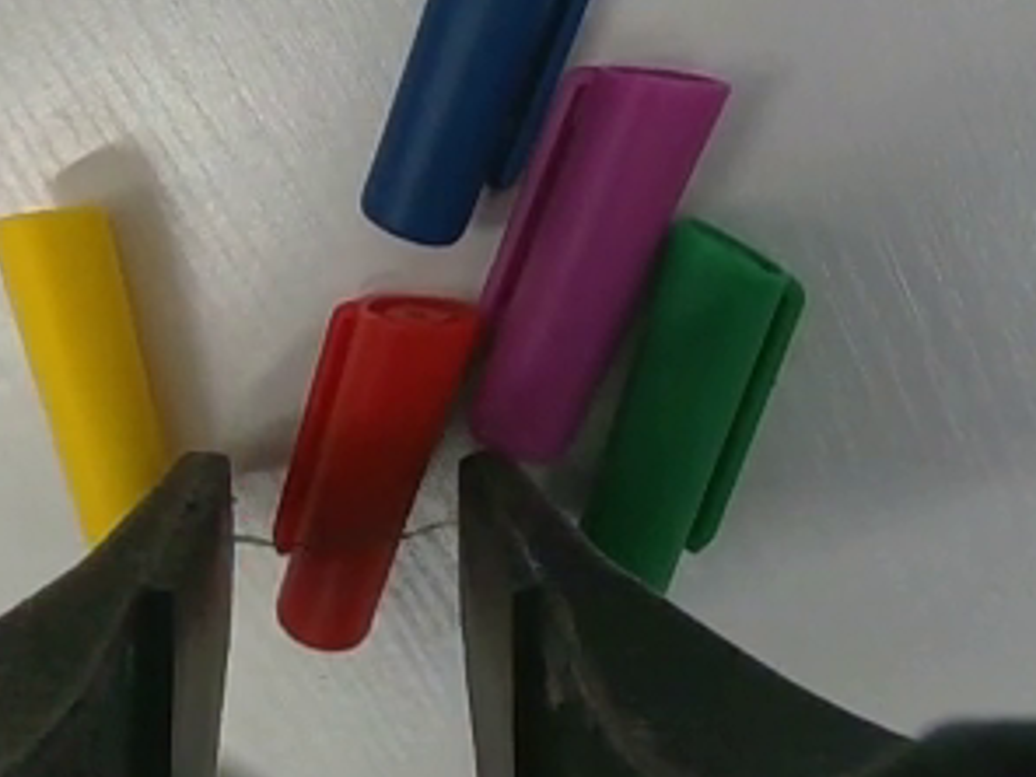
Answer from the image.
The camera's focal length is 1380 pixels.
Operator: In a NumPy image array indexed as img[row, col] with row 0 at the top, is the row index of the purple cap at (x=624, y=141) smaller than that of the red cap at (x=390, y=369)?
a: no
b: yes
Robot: b: yes
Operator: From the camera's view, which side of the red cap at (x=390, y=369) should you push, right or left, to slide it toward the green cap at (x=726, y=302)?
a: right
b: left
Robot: b: left
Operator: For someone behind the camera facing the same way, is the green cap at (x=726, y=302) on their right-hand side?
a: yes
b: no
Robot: a: yes
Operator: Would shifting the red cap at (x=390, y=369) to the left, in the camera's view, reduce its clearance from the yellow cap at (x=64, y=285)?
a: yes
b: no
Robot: a: yes
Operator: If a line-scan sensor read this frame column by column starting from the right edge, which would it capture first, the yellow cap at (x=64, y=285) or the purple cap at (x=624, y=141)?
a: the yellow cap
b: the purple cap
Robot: b: the purple cap
